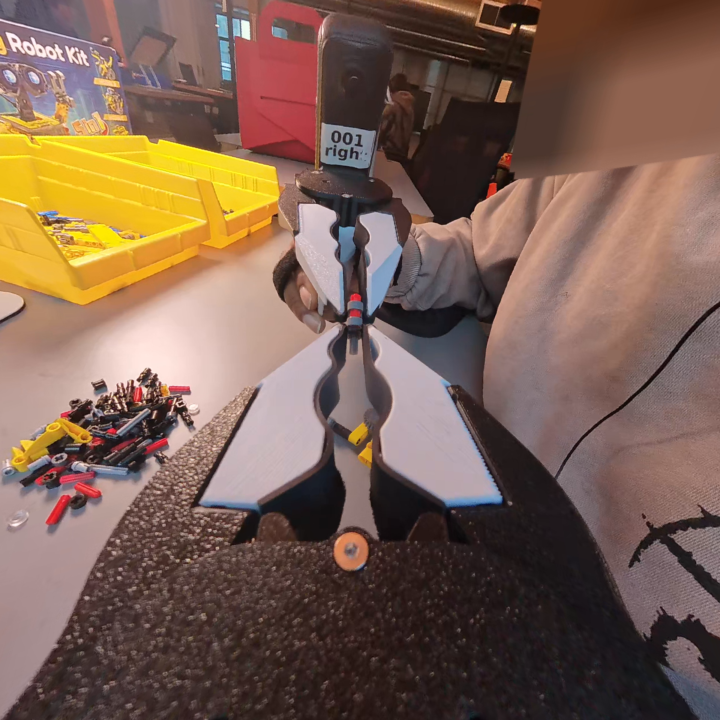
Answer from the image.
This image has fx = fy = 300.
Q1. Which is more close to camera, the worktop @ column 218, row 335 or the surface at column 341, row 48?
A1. the surface at column 341, row 48

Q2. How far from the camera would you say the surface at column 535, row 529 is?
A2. 5.9 cm

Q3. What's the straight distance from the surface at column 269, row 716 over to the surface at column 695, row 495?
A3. 21.5 cm

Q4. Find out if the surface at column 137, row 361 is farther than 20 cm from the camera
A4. yes

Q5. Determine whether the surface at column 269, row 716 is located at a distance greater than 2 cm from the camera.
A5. yes

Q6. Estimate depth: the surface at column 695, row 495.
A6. 15.2 cm

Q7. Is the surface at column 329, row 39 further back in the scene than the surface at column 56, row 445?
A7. no

